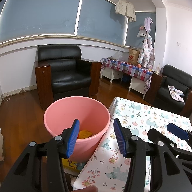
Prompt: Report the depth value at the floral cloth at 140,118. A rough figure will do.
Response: The range from the camera to the floral cloth at 140,118 is 1 ft.

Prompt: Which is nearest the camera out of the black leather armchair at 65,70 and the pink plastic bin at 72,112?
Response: Comparing how far the black leather armchair at 65,70 and the pink plastic bin at 72,112 are from the camera, the nearer is the pink plastic bin.

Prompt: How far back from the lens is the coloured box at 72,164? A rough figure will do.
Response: From where the picture was taken, the coloured box at 72,164 is about 1 ft away.

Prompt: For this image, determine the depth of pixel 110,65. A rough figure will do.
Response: From the lens, pixel 110,65 is about 7 ft away.

